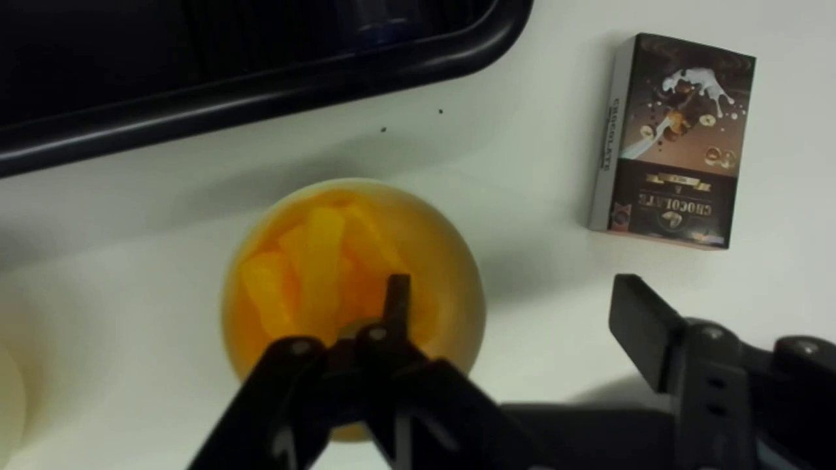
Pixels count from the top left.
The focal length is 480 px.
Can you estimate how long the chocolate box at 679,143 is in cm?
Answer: 7.7 centimeters
